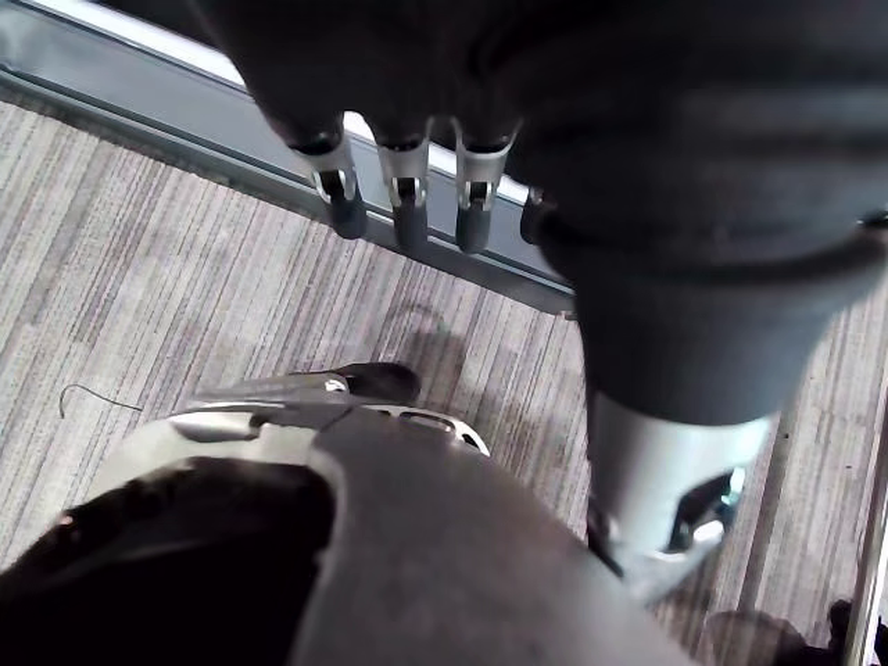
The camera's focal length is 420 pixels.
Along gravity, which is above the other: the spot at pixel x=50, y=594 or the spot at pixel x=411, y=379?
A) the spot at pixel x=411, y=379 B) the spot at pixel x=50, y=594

B

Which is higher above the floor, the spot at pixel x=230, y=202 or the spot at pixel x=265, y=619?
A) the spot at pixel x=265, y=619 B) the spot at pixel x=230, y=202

A

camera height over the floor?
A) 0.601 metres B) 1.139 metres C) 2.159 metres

A

